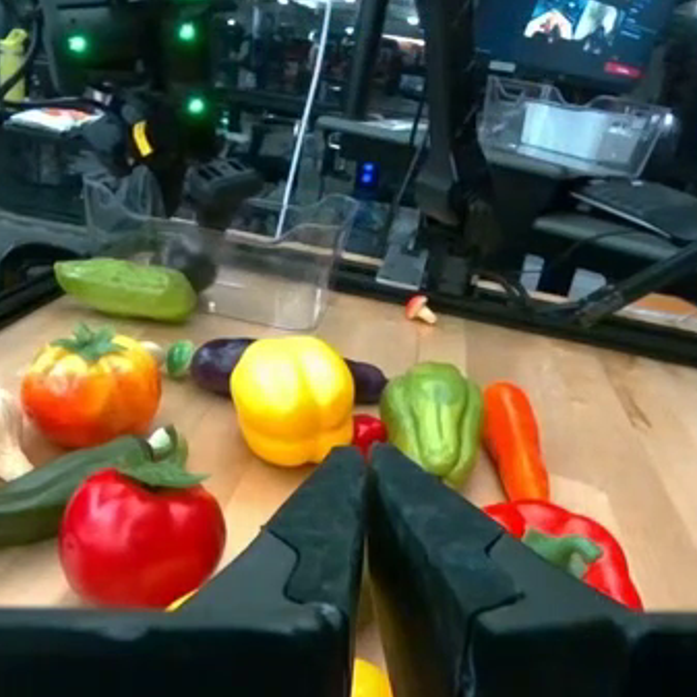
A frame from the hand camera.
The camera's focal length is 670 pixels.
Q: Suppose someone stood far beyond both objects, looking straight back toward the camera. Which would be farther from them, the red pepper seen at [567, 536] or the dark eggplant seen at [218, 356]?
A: the red pepper
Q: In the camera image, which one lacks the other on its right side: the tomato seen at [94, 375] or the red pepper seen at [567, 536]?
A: the red pepper
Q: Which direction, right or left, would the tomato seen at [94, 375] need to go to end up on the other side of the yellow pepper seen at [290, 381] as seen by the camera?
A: right
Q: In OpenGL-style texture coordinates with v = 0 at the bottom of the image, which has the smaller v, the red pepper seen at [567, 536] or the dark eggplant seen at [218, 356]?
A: the red pepper
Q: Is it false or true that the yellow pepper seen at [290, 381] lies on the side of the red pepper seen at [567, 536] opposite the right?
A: true
